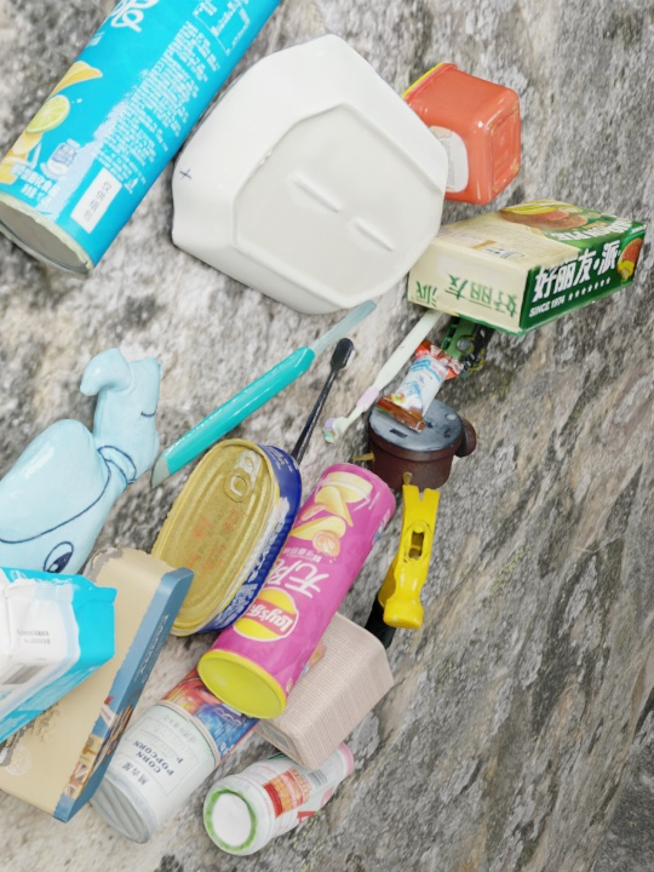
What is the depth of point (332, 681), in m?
0.933
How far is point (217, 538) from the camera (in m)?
0.763
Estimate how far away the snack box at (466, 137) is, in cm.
84.6
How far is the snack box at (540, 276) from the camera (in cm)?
98.7
